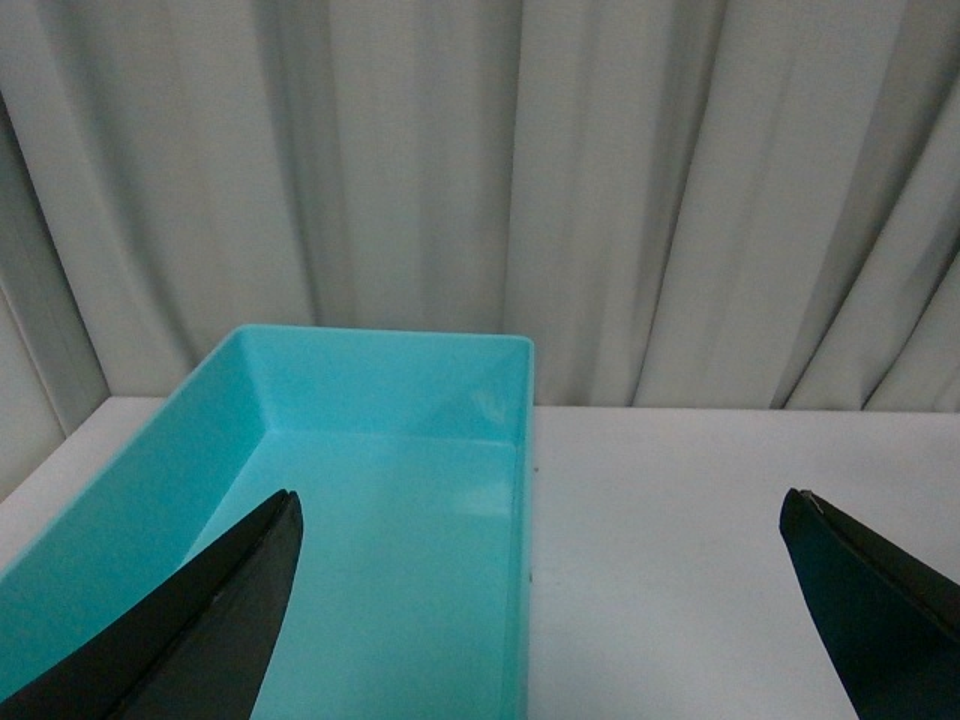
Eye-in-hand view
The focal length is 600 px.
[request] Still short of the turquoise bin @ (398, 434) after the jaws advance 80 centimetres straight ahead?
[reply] No.
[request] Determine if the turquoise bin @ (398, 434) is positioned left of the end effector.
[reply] Yes.
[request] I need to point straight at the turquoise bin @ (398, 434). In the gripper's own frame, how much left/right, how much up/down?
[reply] Left by 7.9 centimetres, down by 24.0 centimetres.
